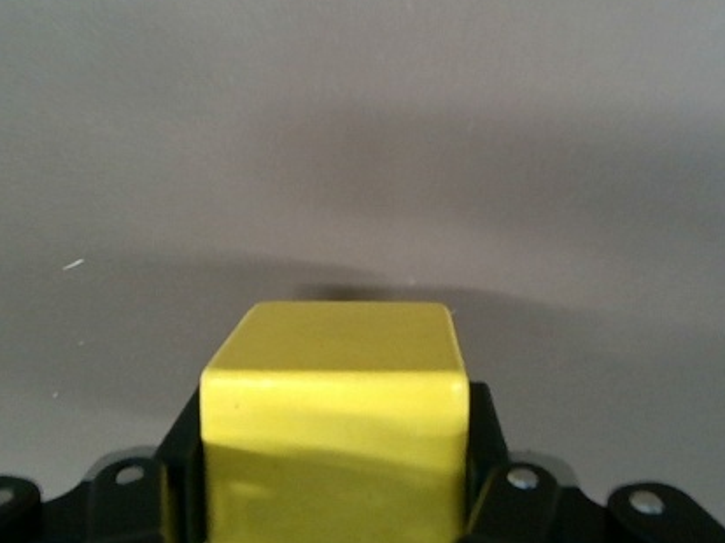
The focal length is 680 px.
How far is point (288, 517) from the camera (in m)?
0.131
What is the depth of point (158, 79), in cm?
18.0
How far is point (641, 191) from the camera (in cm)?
18.8
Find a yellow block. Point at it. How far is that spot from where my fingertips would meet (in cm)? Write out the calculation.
Where the fingertips would meet: at (348, 419), depth ~ 16.4 cm
Yellow block: at (337, 401), depth ~ 13.0 cm
Ahead = object depth - fingertip depth = 13.0 - 16.4 = -3.4 cm
Right of the fingertips ~ 0.0 cm
Down from the fingertips ~ -1.6 cm
Straight-line distance = sqrt(ahead**2 + right**2 + down**2) = sqrt((-3.4)**2 + 0.0**2 + (-1.6)**2) = 3.8 cm
